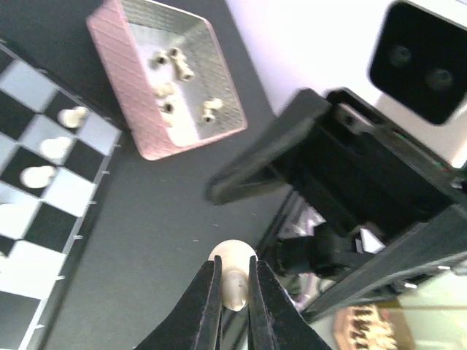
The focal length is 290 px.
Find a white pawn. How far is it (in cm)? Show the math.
Pixel: (36, 176)
Edge pixels: (37, 167), (37, 187)
Size in pixels = 187 − 167 = 20 px
Physical size ≈ 1.5 cm
Distance = focal length × physical size / size in pixels = 290 × 1.5 / 20 = 21.8 cm
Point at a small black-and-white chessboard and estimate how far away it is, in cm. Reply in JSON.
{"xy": [42, 240], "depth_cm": 20.5}
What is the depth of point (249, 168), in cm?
13.6
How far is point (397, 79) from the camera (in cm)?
12.8
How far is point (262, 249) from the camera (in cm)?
47.5
